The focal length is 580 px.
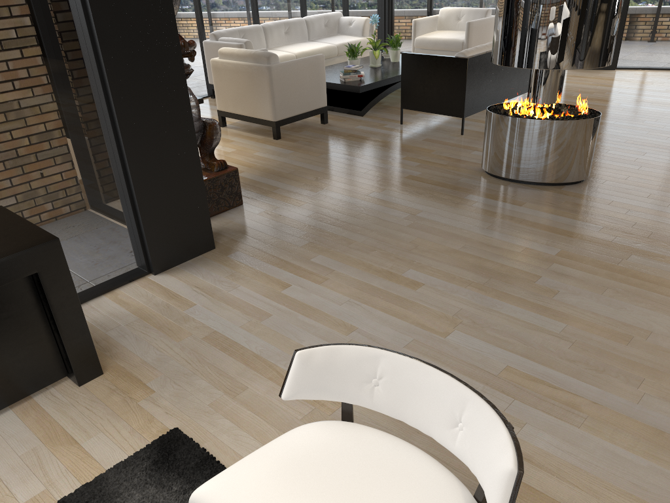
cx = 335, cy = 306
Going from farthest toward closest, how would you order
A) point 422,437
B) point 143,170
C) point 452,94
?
point 452,94
point 143,170
point 422,437

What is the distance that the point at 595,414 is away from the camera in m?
2.46

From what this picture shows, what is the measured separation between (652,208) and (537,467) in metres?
2.87

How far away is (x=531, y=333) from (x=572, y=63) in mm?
2366

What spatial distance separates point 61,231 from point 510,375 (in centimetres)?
255

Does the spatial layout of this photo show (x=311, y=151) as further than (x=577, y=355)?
Yes

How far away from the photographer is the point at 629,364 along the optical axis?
2731 millimetres

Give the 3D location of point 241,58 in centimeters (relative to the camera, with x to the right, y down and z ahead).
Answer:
(-100, -263, 613)

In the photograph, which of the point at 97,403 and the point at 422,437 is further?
the point at 97,403

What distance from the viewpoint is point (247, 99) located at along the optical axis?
6.24m

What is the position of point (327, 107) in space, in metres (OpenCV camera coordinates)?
(-0.09, -2.47, 7.17)

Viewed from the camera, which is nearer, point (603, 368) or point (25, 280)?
point (25, 280)

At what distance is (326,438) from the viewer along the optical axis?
5.91 feet

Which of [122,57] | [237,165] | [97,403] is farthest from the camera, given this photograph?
[237,165]

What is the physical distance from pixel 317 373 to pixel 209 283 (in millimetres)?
1951

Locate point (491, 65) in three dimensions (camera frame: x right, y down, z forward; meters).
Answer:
(1.63, -2.51, 6.00)

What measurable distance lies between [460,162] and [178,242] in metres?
2.81

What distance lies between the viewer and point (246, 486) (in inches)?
64.7

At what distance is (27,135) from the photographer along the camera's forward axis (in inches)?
117

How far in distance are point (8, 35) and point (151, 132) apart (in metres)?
0.83

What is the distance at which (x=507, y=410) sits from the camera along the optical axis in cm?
250

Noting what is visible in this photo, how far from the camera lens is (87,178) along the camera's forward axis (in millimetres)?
3277

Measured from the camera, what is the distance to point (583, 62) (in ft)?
13.7
